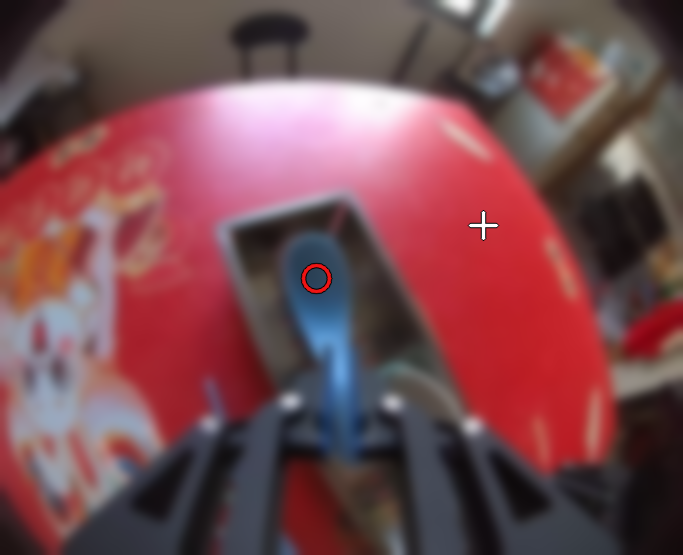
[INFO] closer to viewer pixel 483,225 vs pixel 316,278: pixel 316,278
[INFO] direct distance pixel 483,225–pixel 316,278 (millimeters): 235
